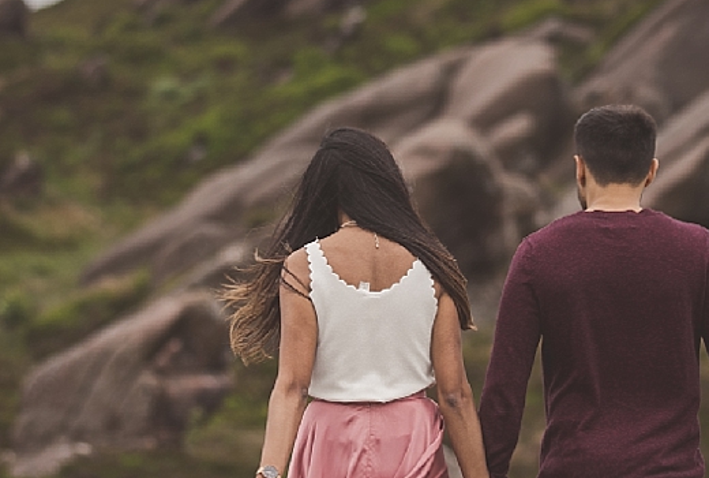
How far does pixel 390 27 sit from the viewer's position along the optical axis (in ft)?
129

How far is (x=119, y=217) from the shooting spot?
1191 inches

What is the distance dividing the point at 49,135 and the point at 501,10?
48.8 ft

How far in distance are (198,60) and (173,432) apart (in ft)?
85.0

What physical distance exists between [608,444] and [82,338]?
17.5m

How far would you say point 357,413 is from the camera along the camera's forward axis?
4.32 metres

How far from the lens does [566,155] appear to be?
27424 mm

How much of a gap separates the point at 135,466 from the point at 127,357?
248 centimetres

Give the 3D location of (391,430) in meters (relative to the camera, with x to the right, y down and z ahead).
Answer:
(0.14, 0.70, 4.30)

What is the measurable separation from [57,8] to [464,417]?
5342cm

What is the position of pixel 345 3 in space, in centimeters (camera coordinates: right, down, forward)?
(-30, -833, 4292)

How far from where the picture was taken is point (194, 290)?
18874 mm

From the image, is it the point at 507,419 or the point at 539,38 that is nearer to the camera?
the point at 507,419

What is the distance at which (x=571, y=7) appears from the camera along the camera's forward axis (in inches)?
1453

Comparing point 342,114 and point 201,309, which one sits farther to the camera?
point 342,114

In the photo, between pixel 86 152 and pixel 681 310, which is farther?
pixel 86 152

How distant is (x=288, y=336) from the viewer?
429cm

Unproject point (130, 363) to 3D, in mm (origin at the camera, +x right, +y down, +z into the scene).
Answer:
(-3134, 1750, 16695)

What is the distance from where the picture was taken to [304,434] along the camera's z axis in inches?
173

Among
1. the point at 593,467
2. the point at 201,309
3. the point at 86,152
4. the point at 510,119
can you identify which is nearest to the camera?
the point at 593,467

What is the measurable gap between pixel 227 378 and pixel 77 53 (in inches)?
1097

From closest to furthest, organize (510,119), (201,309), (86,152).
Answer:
(201,309) → (510,119) → (86,152)

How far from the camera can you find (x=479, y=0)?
40543mm
